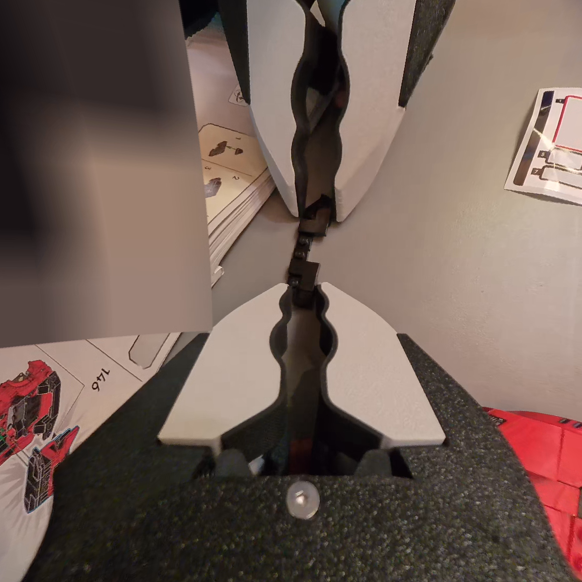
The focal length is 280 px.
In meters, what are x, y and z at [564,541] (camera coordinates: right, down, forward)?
(0.082, 0.075, 0.075)

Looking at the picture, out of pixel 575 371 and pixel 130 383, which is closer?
pixel 575 371

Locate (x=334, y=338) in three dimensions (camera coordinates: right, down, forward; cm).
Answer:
(1.5, 1.6, 9.2)

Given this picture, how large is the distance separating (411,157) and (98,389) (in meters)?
0.22

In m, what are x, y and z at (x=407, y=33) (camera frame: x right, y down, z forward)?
(0.044, -0.095, 0.106)

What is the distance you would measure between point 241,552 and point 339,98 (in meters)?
0.22

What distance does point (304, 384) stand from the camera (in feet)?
0.44

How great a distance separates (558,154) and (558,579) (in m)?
0.17

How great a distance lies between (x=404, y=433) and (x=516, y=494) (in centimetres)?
2.2

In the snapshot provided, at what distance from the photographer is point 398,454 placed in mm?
59

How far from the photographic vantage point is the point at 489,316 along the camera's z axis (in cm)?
12.2

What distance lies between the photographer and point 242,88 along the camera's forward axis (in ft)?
0.45

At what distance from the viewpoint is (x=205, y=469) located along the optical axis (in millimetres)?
60

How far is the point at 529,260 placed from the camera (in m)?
0.12

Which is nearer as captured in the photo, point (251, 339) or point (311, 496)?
point (311, 496)

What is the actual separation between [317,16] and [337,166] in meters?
0.15

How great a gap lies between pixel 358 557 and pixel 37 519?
0.19m

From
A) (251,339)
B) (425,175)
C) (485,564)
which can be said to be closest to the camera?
(485,564)

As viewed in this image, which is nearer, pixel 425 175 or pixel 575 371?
pixel 575 371

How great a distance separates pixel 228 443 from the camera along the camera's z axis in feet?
0.21

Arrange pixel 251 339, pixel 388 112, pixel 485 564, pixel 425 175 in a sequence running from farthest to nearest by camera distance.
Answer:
pixel 425 175
pixel 388 112
pixel 251 339
pixel 485 564

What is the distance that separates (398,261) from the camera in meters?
0.14

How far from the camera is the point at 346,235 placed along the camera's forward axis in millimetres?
153
